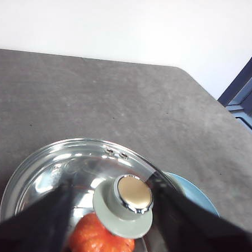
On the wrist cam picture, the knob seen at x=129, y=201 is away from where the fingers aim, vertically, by 76 millimeters down.
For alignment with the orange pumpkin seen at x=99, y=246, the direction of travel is left.
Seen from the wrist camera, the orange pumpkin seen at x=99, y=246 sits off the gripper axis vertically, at 154 millimeters down.
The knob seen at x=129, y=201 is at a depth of 247 millimeters.
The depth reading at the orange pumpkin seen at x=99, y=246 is 296 millimeters.
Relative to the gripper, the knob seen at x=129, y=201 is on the right.
